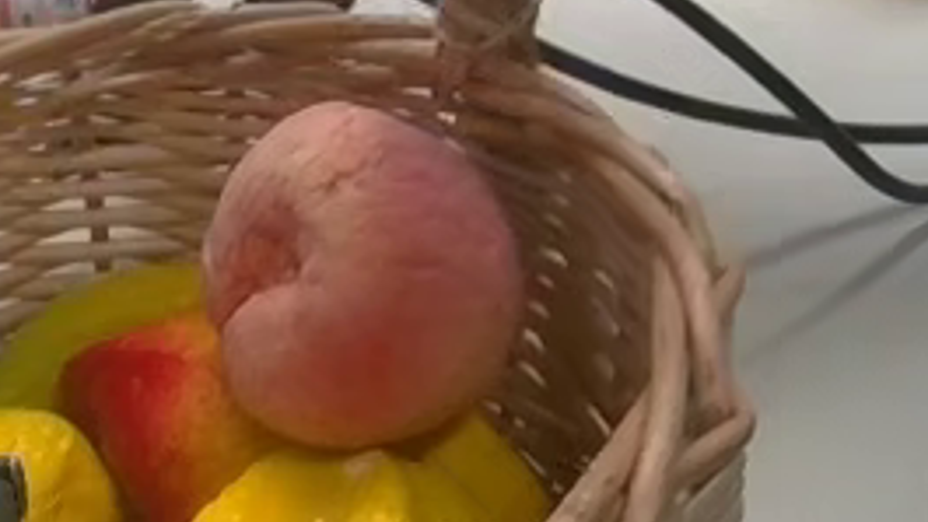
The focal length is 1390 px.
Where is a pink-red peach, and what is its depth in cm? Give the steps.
Position in the image: (358, 264)
Edges: (362, 106), (362, 446)
Apparent size = 446 - 106 = 340 px
Physical size ≈ 5.5 cm
Depth = focal length × physical size / apparent size = 1390 × 5.5 / 340 = 22.5 cm
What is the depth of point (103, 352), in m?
0.256
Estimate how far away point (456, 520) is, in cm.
21.3
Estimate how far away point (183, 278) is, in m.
0.270
